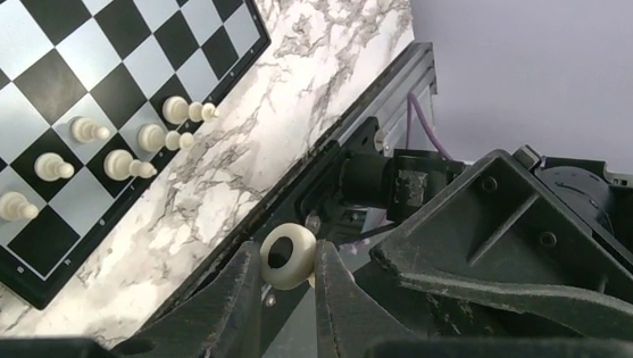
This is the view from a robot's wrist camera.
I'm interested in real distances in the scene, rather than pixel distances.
distance from the spot at column 355, row 108 to the spot at column 2, row 265 is roughly 17 inches
In camera coordinates, the spot at column 77, row 290 has a depth of 13 inches.
Of the spot at column 550, row 239 and the spot at column 501, row 40, the one farther from the camera is the spot at column 501, row 40.
